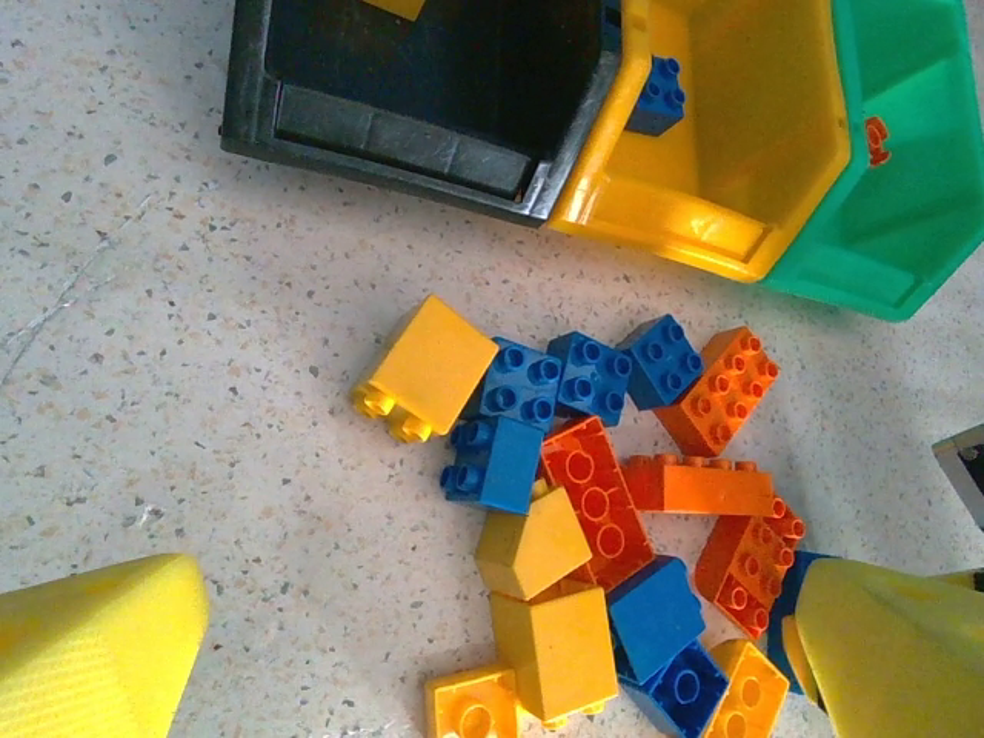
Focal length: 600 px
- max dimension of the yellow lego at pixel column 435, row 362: 4.7 cm
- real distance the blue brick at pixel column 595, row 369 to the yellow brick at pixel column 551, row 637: 10.5 cm
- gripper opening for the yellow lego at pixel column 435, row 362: 3.2 cm
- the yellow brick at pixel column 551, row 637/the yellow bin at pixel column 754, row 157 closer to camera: The yellow brick
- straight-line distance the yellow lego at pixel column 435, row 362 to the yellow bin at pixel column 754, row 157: 19.8 cm
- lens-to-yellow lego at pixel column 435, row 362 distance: 20.4 cm
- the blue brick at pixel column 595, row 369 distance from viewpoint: 25.0 cm
